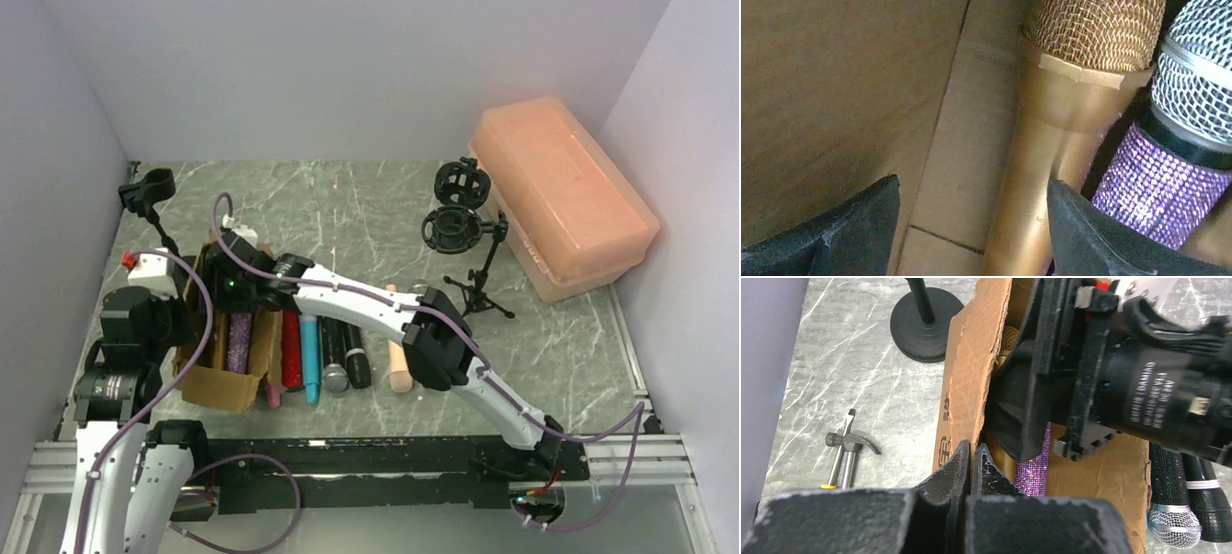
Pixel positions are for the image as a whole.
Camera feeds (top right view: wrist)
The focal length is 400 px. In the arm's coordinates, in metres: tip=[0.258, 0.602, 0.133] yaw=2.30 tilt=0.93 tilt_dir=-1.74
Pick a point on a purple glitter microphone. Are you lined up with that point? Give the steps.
Purple glitter microphone: pixel (1179, 184)
Spot straight below the gripper: (1009, 171)
Error right in the picture ≈ 0.060 m
Error up in the picture ≈ 0.001 m
Picture right, in the arm's axes = (cos(yaw), sin(yaw)) = (cos(2.30), sin(2.30)) = (-0.666, 0.746)
Picture up, in the arm's axes = (-sin(yaw), cos(yaw)) = (-0.746, -0.666)
Move = error right × picture right + error up × picture up = 0.060 × (-0.666, 0.746) + 0.001 × (-0.746, -0.666) = (-0.041, 0.044) m
New position = tip + move = (0.258, 0.602) + (-0.041, 0.044) = (0.217, 0.646) m
Distance to move = √((-0.041)² + 0.044²) = 0.060 m
Lined up (within 0.02 m)? 0.060 ≥ 0.02, so no
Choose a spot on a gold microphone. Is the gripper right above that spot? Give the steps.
Gold microphone: pixel (1069, 100)
Spot straight below the gripper: (1009, 171)
Error right in the picture ≈ 0.027 m
Error up in the picture ≈ 0.032 m
Picture right, in the arm's axes = (cos(yaw), sin(yaw)) = (cos(2.30), sin(2.30)) = (-0.666, 0.746)
Picture up, in the arm's axes = (-sin(yaw), cos(yaw)) = (-0.746, -0.666)
Move = error right × picture right + error up × picture up = 0.027 × (-0.666, 0.746) + 0.032 × (-0.746, -0.666) = (-0.042, -0.001) m
New position = tip + move = (0.258, 0.602) + (-0.042, -0.001) = (0.216, 0.601) m
Distance to move = √((-0.042)² + (-0.001)²) = 0.042 m
Lined up (within 0.02 m)? 0.042 ≥ 0.02, so no
